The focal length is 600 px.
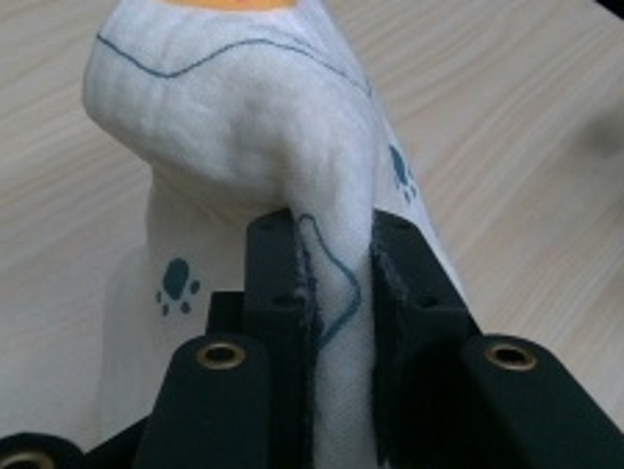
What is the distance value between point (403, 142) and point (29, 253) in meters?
0.17

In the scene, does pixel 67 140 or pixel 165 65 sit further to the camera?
pixel 67 140

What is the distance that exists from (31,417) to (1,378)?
0.63 inches

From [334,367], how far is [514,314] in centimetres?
17.7

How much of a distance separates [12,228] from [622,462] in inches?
8.05

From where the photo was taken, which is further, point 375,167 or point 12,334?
point 12,334

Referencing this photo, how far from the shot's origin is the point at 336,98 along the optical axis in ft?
0.34

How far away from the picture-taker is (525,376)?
0.232ft

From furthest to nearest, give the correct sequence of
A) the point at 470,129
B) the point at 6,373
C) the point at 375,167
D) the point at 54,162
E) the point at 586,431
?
the point at 470,129 → the point at 54,162 → the point at 6,373 → the point at 375,167 → the point at 586,431

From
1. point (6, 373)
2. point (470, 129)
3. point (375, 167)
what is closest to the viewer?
point (375, 167)

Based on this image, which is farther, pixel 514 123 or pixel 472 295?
pixel 514 123

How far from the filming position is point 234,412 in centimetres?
6.2

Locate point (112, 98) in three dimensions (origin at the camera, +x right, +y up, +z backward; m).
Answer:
(-0.039, 0.027, -0.115)

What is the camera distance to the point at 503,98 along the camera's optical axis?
32.0 cm

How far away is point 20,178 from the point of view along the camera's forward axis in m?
0.22

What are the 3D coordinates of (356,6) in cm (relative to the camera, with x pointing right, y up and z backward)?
(2.4, 12.6, -33.3)

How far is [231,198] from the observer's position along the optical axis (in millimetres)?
116

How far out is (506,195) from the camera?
0.28 meters

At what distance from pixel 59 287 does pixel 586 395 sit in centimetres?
17.8

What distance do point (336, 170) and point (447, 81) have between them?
0.24m

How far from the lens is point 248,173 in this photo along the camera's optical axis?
10.7 centimetres

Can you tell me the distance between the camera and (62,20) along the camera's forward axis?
269 millimetres

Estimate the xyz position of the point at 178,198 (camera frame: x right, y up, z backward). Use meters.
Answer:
(-0.033, 0.009, -0.146)
